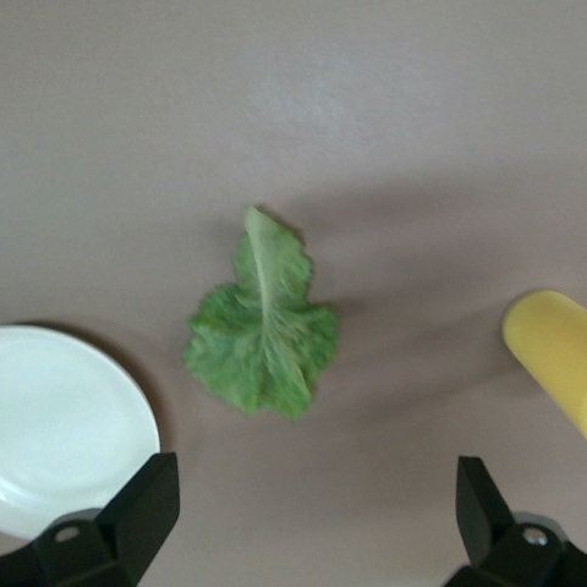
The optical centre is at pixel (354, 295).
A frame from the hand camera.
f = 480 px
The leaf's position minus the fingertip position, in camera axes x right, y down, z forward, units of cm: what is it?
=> -6.4, -1.8, 21.3
